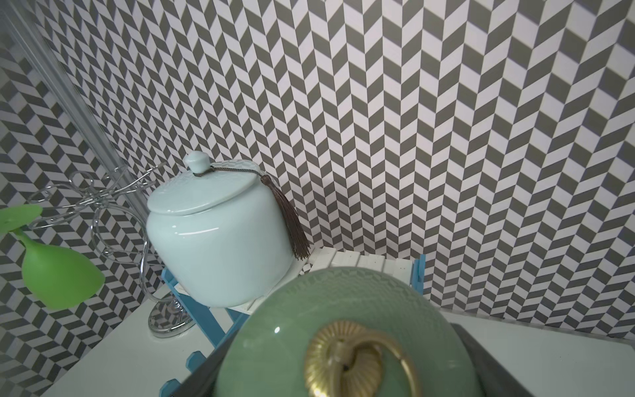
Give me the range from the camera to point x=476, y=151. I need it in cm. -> 32.0
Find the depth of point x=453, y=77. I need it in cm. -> 28.5
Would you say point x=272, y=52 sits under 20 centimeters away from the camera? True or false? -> False
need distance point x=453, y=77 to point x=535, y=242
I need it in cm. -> 28.4
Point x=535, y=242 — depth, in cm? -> 36.2
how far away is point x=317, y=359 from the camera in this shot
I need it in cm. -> 5.9
